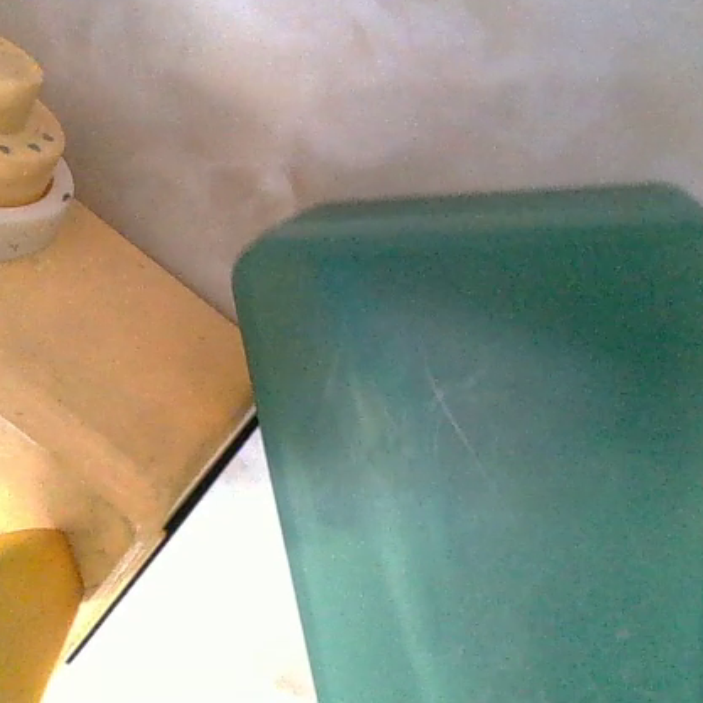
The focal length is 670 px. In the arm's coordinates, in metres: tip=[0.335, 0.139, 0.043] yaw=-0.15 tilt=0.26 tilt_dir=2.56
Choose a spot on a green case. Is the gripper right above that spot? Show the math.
Green case: at (496, 375)
Going straight down, the gripper lands at: (417, 511)
Error right in the image ≈ 0.010 m
Error up in the image ≈ 0.025 m
Image right, in the arm's axes = (cos(yaw), sin(yaw)) = (cos(-0.15), sin(-0.15)) = (0.989, -0.149)
Image up, in the arm's axes = (-sin(yaw), cos(yaw)) = (0.149, 0.989)
Move = error right × image right + error up × image up = 0.010 × (0.989, -0.149) + 0.025 × (0.149, 0.989) = (0.014, 0.023) m
Target = tip + move = (0.335, 0.139) + (0.014, 0.023) = (0.349, 0.162) m
Distance to move = √(0.014² + 0.023²) = 0.027 m
Lined up (within 0.02 m)? 0.027 ≥ 0.02, so no
